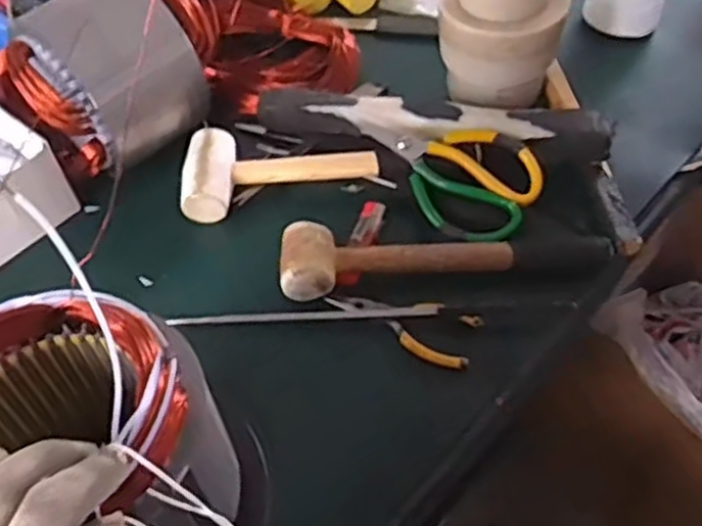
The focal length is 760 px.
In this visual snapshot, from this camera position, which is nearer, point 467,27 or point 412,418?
point 412,418

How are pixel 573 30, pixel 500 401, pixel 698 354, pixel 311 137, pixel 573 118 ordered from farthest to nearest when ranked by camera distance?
pixel 698 354
pixel 573 30
pixel 311 137
pixel 573 118
pixel 500 401

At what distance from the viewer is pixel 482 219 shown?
0.64 metres

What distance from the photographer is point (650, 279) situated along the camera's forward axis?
4.550ft

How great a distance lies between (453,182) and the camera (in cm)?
65.2

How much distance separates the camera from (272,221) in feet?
2.30

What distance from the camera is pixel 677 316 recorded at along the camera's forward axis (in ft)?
4.00

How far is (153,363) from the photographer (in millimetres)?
385

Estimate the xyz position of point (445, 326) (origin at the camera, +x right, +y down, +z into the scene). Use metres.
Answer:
(0.073, 0.049, 0.597)

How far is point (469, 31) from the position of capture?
66.0 centimetres

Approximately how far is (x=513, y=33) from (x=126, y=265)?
390 millimetres

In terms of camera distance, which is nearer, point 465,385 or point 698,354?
point 465,385

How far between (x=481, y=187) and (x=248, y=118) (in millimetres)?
255

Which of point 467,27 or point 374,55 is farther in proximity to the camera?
point 374,55

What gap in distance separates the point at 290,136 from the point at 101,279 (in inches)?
8.81

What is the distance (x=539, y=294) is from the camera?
584mm

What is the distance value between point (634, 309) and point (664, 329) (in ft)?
0.86

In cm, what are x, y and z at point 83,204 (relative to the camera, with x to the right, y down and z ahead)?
(-24.8, -5.4, 69.9)

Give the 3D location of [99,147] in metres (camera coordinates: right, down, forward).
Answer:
(-0.218, -0.100, 0.656)

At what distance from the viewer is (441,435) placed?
56.6 centimetres

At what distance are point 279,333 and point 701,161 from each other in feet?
1.33

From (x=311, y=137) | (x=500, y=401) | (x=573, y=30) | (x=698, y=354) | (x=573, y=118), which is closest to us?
(x=500, y=401)

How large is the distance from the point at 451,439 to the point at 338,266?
0.519 ft
